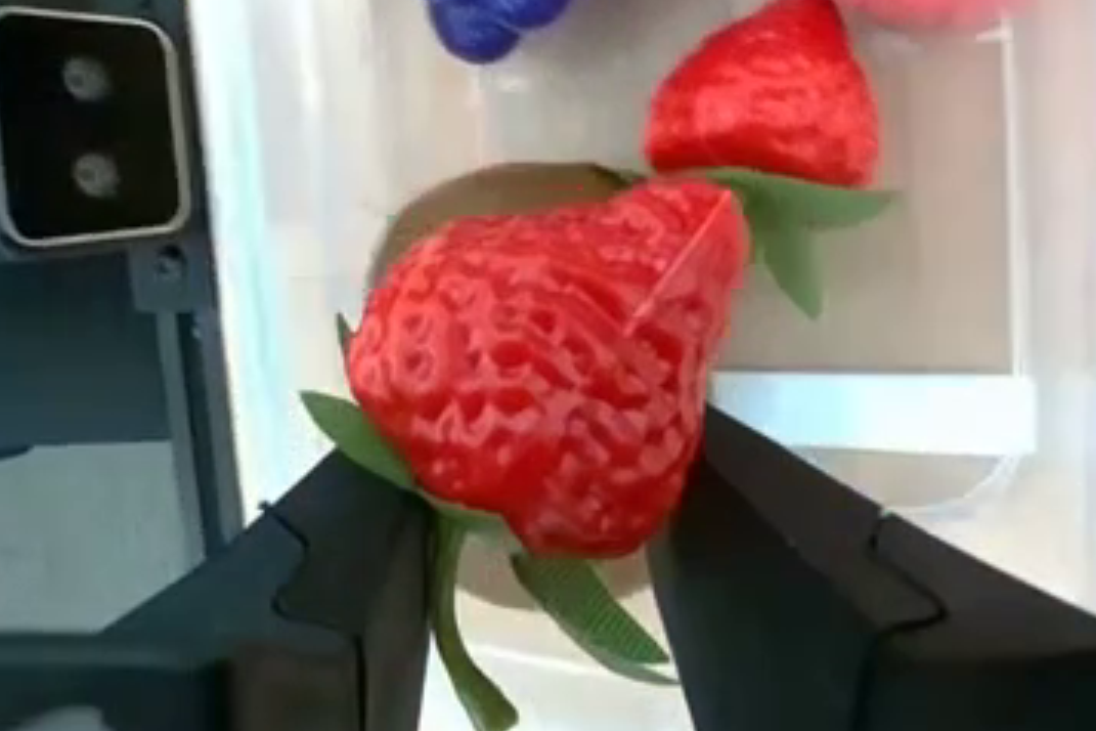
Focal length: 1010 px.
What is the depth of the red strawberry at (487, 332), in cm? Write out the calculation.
Actual size ≈ 2.9 cm
Opposite edges: (371, 302), (704, 388)
Size in the image = √((704 − 371)² + (388 − 302)²) = 344 px
Depth = focal length × actual size ÷ size in the image = 1010 × 2.9 ÷ 344 = 8.5 cm
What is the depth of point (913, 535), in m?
0.071
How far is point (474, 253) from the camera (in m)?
0.085
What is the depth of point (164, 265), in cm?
21.6
